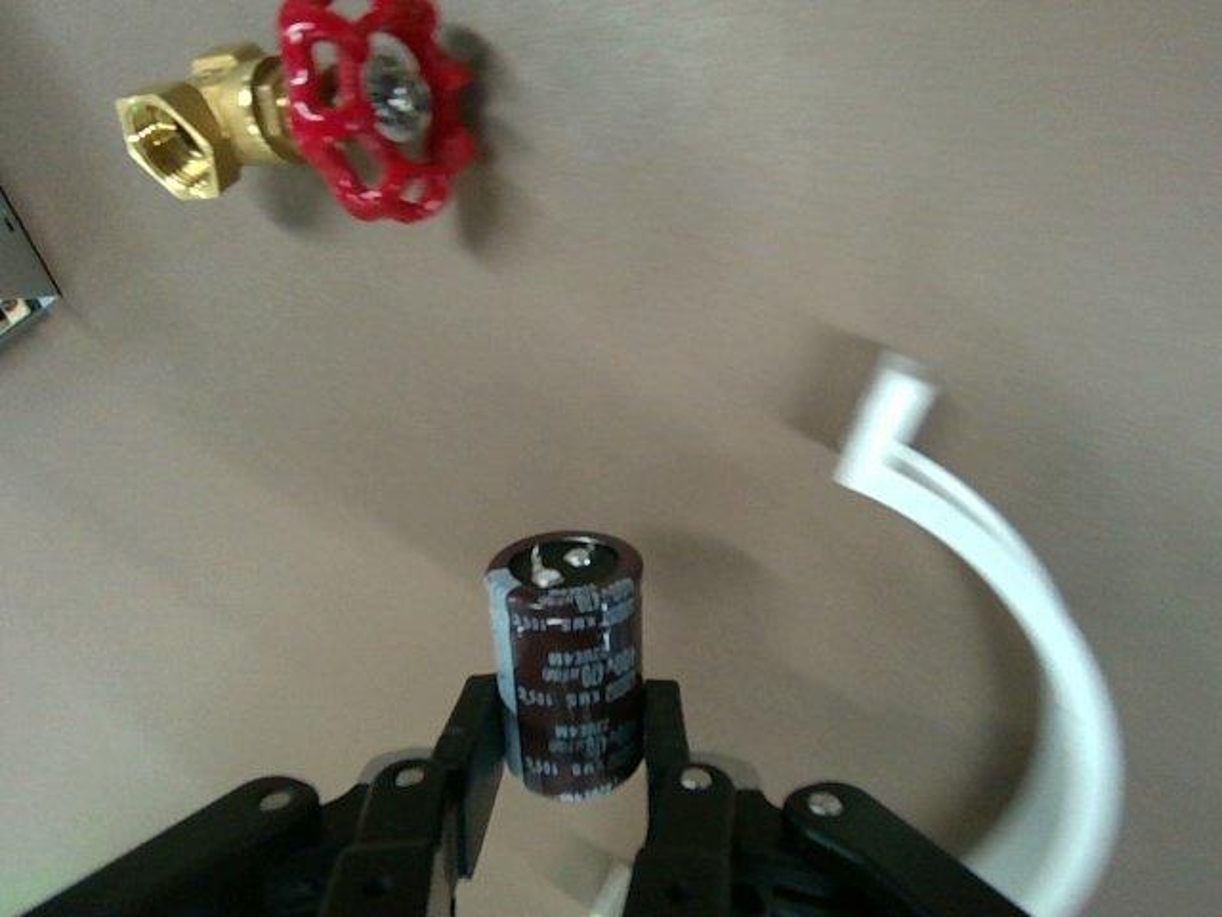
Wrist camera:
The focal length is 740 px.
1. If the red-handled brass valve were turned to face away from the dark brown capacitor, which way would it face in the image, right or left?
left
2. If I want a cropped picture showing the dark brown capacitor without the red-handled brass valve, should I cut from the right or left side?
left
